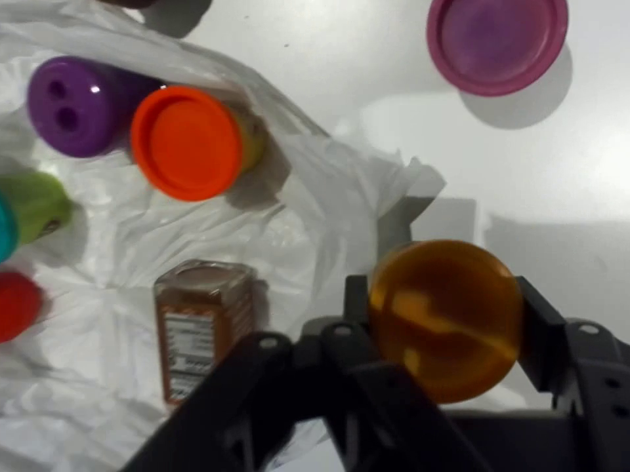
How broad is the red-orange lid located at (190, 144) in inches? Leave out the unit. 2.1
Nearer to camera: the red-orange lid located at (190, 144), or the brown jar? red-orange lid
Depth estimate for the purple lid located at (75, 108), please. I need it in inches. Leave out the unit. 8.5
